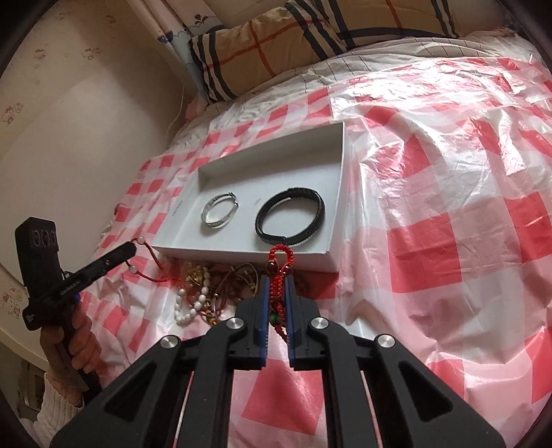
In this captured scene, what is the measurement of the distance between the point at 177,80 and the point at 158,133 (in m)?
0.42

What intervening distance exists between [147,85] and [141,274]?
1099mm

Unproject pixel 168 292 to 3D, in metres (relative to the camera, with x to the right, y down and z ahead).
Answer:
(-0.151, 0.086, 0.258)

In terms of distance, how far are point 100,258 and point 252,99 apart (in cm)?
75.8

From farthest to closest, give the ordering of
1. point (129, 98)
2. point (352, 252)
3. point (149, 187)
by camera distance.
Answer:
point (129, 98) → point (149, 187) → point (352, 252)

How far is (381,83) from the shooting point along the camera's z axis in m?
0.32

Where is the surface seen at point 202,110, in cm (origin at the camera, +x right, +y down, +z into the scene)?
(-35.4, -57.3, 84.5)

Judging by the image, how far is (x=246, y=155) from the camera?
33.0cm

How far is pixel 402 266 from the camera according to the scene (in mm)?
138

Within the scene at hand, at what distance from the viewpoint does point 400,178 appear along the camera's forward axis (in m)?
0.18

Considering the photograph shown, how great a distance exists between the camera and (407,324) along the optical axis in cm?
11.2

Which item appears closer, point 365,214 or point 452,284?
point 452,284

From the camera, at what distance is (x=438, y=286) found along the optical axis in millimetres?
111

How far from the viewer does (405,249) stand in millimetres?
142

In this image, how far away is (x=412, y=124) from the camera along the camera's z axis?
0.19 m

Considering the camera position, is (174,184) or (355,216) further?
(174,184)

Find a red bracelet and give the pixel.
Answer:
(279, 261)

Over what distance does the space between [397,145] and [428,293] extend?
0.17 metres
